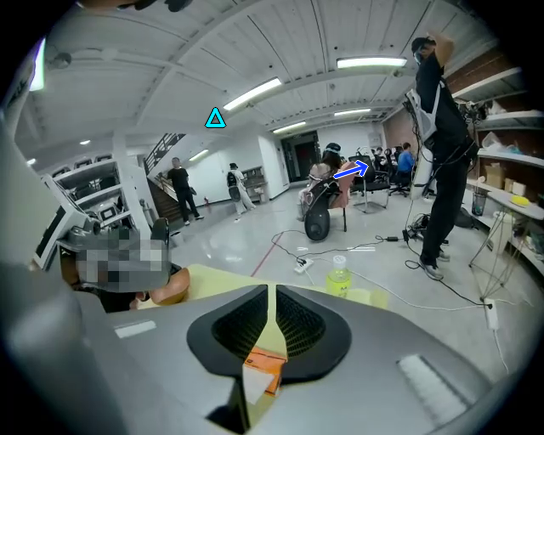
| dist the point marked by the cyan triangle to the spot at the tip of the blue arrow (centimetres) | 385 |
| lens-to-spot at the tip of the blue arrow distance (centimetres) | 197 |
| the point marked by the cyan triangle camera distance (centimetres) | 278 |
